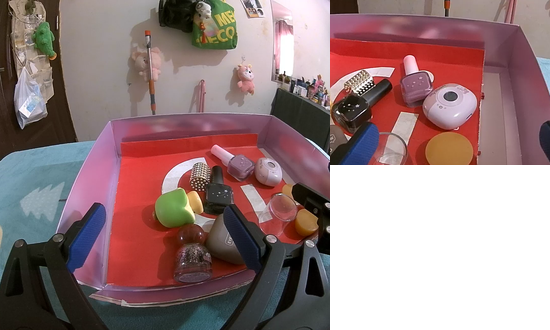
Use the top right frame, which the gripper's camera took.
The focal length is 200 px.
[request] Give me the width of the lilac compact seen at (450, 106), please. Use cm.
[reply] 4.4 centimeters.
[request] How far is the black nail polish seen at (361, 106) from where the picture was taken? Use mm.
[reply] 176 millimeters.
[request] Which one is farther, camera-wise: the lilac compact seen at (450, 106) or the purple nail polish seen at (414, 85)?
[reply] The purple nail polish.
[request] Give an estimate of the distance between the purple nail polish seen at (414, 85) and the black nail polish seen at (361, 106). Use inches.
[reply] 2.5 inches.
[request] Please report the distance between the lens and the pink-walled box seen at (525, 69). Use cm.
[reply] 20.0 centimeters.
